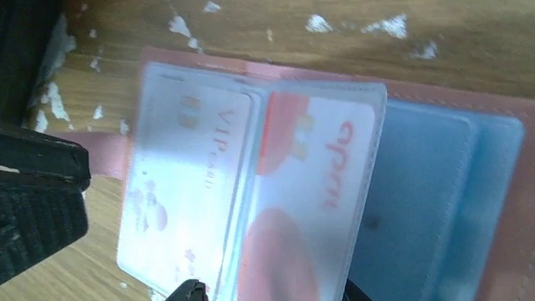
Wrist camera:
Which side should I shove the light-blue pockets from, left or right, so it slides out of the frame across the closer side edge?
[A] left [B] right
A
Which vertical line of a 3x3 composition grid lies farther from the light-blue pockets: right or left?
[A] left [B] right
A
